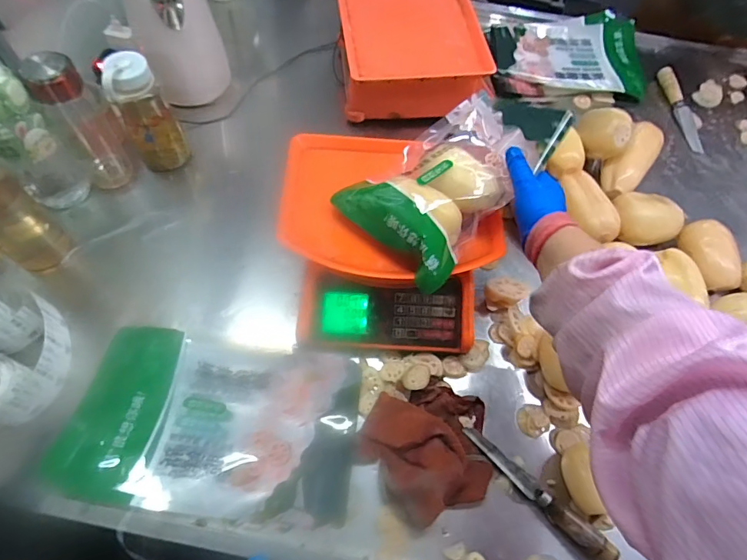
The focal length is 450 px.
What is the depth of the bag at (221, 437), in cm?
55.5
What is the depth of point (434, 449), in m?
0.535
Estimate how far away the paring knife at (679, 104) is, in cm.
86.3
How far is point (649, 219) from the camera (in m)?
0.676
